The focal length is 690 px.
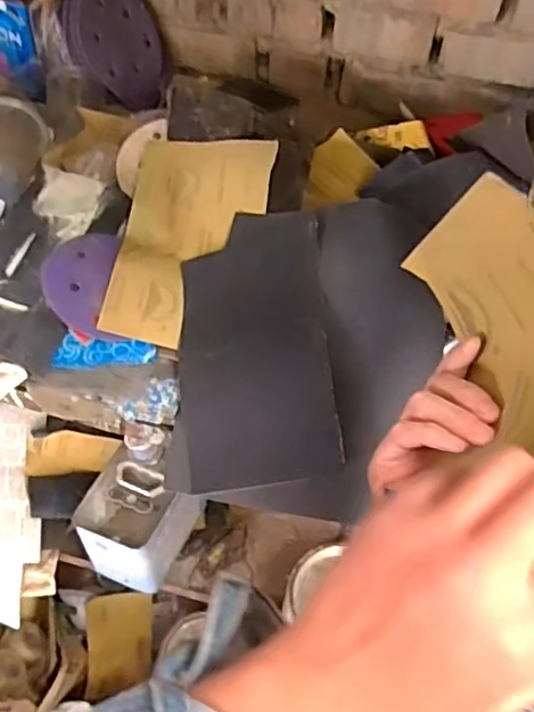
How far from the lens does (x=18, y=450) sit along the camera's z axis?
3.233ft

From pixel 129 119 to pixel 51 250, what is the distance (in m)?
0.233

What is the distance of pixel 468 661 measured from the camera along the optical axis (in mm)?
220

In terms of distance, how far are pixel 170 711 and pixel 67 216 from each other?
51.7cm

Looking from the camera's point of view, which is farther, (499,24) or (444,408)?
(499,24)

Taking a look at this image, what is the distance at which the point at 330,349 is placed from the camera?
570 millimetres

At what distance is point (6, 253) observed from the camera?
641mm

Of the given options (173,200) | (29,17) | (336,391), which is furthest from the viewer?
(29,17)

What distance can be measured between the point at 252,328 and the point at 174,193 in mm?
174

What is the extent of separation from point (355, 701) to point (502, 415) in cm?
18.6

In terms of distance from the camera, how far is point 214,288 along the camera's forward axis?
25.81 inches

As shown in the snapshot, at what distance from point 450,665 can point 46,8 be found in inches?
31.26

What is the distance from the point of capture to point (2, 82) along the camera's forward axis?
84.4 centimetres

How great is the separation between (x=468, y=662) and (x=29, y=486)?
34.46 inches

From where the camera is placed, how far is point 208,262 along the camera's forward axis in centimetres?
66.9

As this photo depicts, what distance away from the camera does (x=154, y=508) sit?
90.5 cm

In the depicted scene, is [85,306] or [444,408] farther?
[85,306]

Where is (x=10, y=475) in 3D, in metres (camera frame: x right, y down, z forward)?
(-0.368, 0.173, 0.983)

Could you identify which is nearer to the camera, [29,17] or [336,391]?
[336,391]

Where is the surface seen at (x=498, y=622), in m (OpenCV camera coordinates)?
(0.075, 0.087, 0.218)

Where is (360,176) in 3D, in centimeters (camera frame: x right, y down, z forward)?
(9.7, -18.5, 72.6)

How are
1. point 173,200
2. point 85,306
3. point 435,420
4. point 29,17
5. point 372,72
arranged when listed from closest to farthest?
point 435,420 → point 85,306 → point 173,200 → point 29,17 → point 372,72

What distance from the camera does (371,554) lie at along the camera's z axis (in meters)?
0.250
